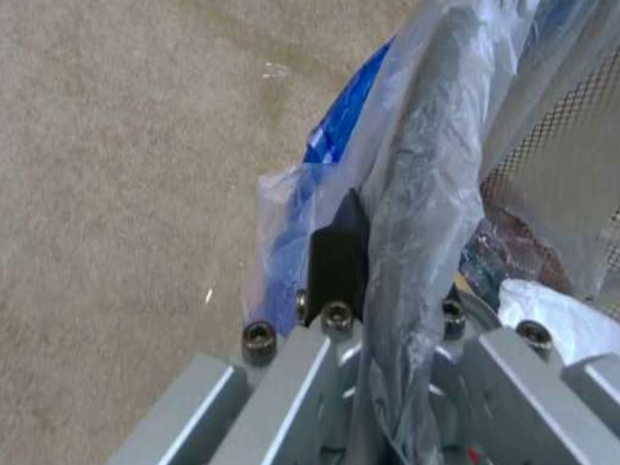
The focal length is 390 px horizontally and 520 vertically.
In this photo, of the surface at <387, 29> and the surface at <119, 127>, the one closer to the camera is the surface at <119, 127>.
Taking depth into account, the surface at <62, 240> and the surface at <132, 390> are 15.1 centimeters apart.
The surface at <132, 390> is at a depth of 42.1 centimeters.
